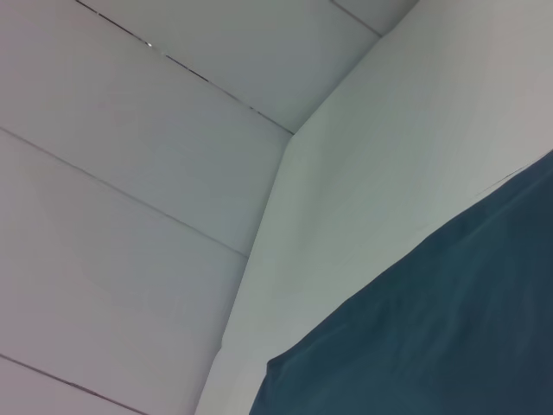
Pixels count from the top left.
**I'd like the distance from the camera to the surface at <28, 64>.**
113.4 centimetres

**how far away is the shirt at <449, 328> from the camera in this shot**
45.0 centimetres

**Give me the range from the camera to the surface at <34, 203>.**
103.1 centimetres

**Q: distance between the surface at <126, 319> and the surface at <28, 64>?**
58.9 centimetres

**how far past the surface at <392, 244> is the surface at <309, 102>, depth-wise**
72.2 centimetres

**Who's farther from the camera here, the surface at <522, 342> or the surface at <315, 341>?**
the surface at <315, 341>

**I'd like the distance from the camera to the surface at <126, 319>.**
102.3 centimetres

